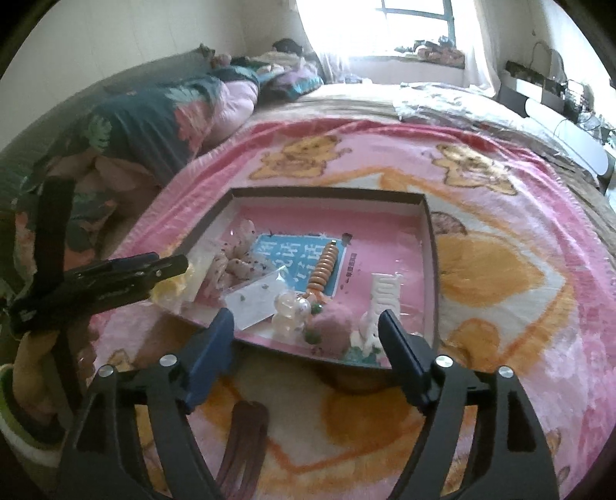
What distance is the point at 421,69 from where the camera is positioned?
68.03 inches

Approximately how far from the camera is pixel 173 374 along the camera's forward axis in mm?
66

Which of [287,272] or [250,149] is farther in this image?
[250,149]

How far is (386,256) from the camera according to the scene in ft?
0.859

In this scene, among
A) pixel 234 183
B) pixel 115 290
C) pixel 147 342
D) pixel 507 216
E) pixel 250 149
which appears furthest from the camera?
pixel 250 149

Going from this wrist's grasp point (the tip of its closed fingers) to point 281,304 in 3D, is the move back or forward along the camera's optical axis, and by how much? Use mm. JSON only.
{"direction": "forward", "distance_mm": 70}

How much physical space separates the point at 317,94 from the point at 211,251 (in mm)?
1209

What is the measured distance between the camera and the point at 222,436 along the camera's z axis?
14.7cm

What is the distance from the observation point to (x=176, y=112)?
445mm

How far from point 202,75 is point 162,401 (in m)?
0.943

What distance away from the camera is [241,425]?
146 mm

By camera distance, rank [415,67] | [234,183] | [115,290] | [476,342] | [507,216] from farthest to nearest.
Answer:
[415,67]
[234,183]
[507,216]
[476,342]
[115,290]

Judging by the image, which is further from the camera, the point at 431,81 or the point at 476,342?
the point at 431,81

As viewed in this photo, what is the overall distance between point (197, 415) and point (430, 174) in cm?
48.7

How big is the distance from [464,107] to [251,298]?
1.141 meters

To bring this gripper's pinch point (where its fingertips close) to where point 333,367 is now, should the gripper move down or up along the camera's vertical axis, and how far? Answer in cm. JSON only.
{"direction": "down", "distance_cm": 6.3}

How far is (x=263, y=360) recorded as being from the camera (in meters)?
0.200

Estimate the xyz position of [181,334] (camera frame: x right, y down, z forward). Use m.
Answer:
(-0.139, 0.092, 0.230)

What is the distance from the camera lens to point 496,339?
6.47 inches

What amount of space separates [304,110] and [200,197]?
0.651m

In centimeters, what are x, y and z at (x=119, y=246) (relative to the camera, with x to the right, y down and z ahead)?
(-39.2, -1.3, 38.7)

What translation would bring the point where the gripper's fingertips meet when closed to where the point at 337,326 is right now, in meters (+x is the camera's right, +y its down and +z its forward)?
(0.025, 0.023, 0.054)

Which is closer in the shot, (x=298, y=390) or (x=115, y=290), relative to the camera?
(x=115, y=290)

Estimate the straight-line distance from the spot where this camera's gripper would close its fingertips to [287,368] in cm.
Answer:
9.4

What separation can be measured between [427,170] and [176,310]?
0.450m

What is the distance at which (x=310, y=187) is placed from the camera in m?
0.331

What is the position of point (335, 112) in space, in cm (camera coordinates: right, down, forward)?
(11.0, -52.0, 76.3)
